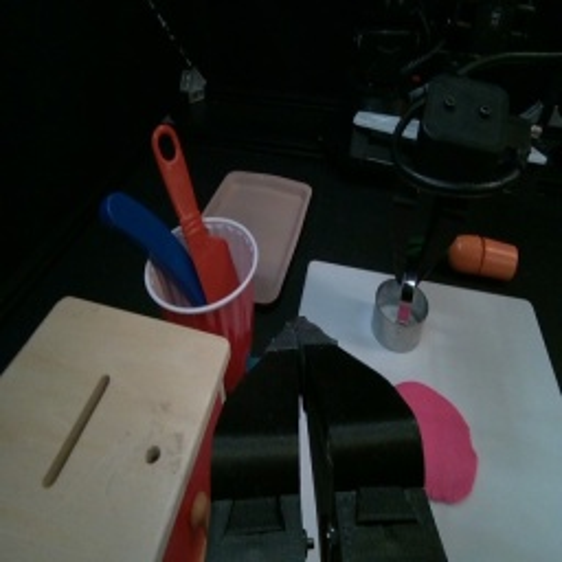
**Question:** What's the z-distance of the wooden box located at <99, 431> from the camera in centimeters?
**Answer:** 20.9 cm.

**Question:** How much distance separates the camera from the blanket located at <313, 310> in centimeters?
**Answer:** I'd need a view that shows the blanket, and this one doesn't.

